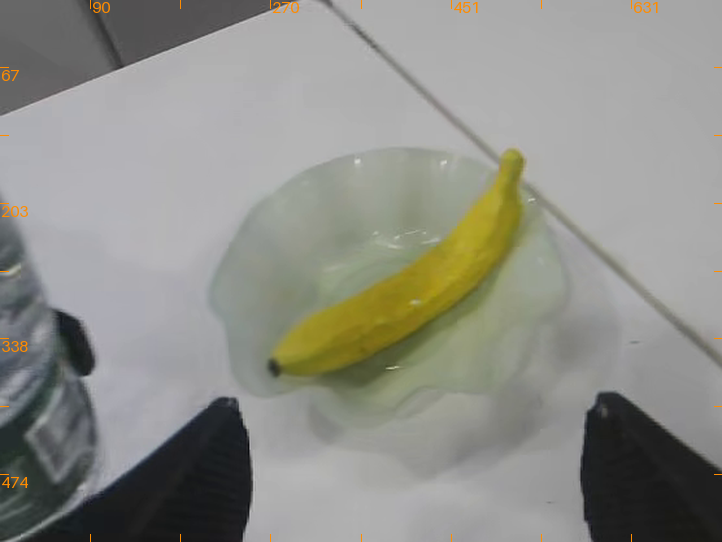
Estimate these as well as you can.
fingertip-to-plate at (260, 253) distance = 0.346 metres.
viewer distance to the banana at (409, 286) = 0.420 metres.
